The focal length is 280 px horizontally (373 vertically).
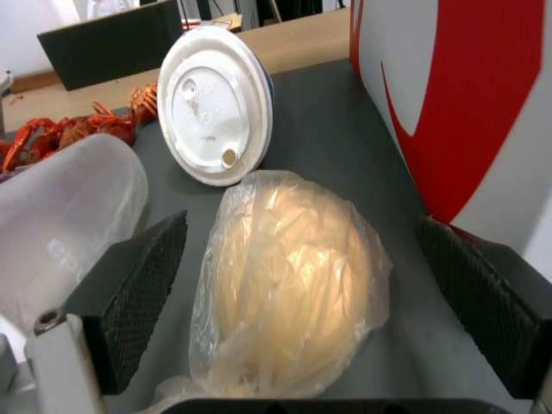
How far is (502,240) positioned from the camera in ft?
0.34

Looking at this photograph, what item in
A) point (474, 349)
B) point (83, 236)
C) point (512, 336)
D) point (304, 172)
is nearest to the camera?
point (512, 336)

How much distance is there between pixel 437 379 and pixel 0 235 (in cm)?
19.0

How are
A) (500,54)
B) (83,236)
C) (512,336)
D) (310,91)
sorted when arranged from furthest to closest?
(310,91)
(83,236)
(500,54)
(512,336)

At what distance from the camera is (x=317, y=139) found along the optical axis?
25.9 cm

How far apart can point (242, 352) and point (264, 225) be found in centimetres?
3.8

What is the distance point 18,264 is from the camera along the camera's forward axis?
0.11 meters

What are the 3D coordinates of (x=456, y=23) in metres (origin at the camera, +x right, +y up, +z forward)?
(0.075, 0.058, 0.115)

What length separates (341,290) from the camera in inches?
4.17

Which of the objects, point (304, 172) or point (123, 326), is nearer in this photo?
point (123, 326)

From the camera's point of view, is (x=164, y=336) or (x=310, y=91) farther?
(x=310, y=91)

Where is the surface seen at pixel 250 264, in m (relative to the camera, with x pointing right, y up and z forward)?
(-0.011, -0.017, 0.110)

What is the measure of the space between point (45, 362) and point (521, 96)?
0.15 m

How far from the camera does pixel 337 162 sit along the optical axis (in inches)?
9.05

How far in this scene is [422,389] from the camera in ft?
0.38

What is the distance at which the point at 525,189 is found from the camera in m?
0.09

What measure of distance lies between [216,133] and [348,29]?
34.8 cm

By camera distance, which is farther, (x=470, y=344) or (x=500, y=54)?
(x=470, y=344)

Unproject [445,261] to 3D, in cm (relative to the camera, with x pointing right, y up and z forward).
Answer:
(6.2, -1.5, 10.3)

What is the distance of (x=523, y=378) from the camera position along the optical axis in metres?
0.07

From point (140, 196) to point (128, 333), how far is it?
145 mm

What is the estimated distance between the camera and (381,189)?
19.9cm

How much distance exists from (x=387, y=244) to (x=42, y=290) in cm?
17.1
